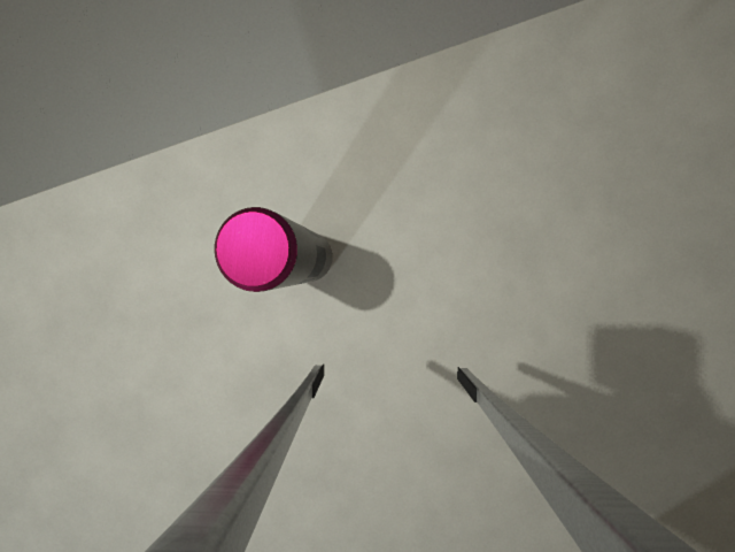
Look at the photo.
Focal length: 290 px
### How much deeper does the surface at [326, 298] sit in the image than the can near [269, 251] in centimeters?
13.5 cm

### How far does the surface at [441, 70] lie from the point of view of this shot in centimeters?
29.6 cm

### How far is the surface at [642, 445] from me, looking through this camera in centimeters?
29.6 cm

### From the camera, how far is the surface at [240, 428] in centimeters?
31.9 cm

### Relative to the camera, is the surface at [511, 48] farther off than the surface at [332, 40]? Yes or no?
No

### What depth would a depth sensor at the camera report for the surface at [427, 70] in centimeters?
29.7 cm

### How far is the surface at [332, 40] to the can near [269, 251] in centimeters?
138.8 cm

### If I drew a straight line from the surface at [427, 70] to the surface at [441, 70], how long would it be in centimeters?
1.4 cm

